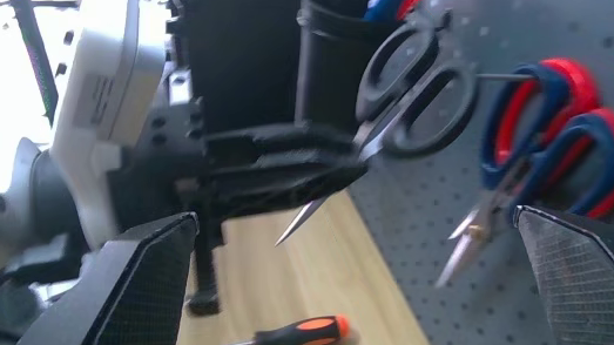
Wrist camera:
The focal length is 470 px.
- Would pulling the black-handled scissors to the left bring it closer to the centre of the photo?
[1] yes [2] no
- [1] yes
- Is it true that the black-handled scissors is anywhere but the left half of the image?
[1] no [2] yes
- [2] yes
